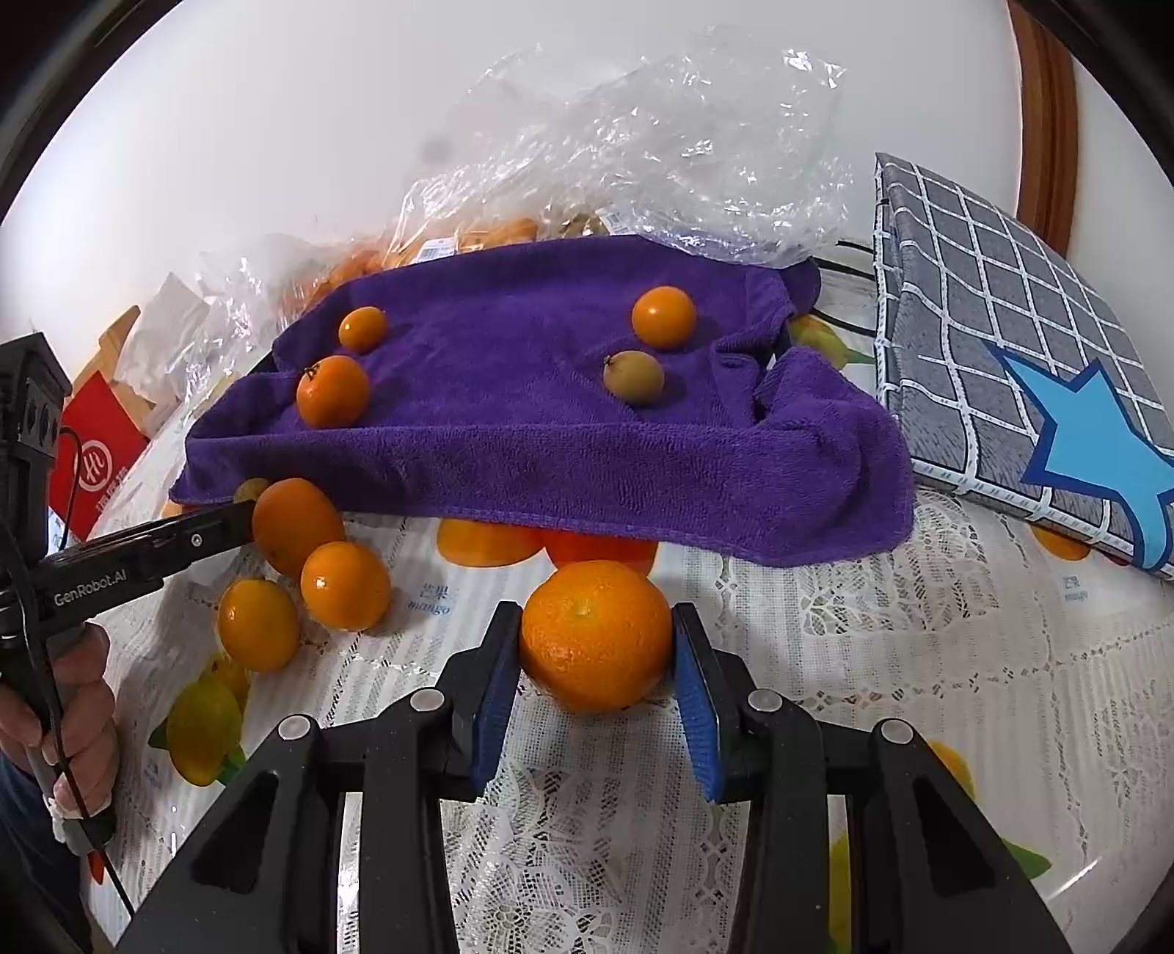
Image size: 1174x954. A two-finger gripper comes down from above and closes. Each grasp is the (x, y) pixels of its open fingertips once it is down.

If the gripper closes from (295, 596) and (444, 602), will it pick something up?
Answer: No

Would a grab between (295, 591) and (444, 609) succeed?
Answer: No

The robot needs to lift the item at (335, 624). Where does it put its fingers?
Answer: [[313, 656], [407, 548]]

